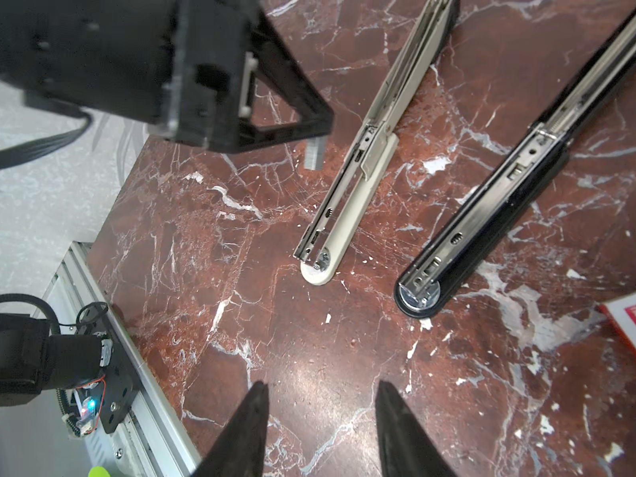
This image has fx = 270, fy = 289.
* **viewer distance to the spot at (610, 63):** 17.0 cm.
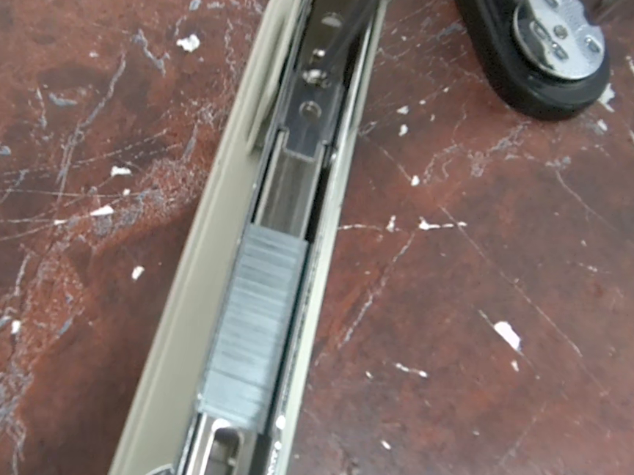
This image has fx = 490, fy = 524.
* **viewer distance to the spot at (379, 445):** 12.5 cm.
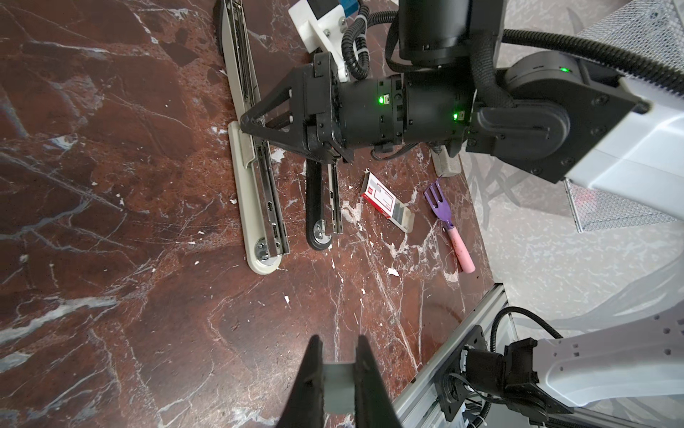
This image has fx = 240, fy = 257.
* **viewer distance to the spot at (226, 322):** 22.3 cm.
